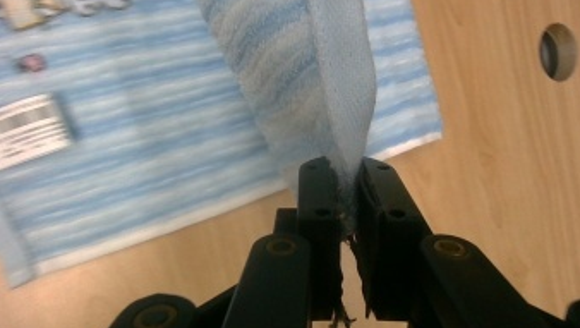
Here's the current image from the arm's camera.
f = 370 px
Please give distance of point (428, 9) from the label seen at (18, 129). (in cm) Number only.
26.5
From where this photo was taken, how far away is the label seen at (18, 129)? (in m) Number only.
0.188
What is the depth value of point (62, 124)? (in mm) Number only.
194
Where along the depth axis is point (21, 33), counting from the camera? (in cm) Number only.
18.8
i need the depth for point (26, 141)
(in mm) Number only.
189
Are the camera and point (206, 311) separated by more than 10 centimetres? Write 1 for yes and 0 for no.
0
